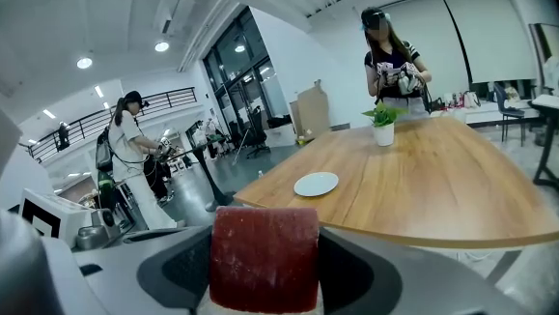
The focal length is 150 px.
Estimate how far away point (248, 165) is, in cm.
312.4
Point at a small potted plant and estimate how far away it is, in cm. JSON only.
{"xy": [380, 124], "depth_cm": 53.9}
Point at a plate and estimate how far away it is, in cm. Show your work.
Pixel: (316, 183)
Endpoints: (294, 185), (337, 185)
Size in the image = 337 - 294 = 43 px
Actual size ≈ 15.1 cm
Distance from the camera = focal length · actual size / size in the image = 150 · 15.1 / 43 = 52.7 cm
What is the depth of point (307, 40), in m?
2.634
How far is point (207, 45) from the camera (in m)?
4.688
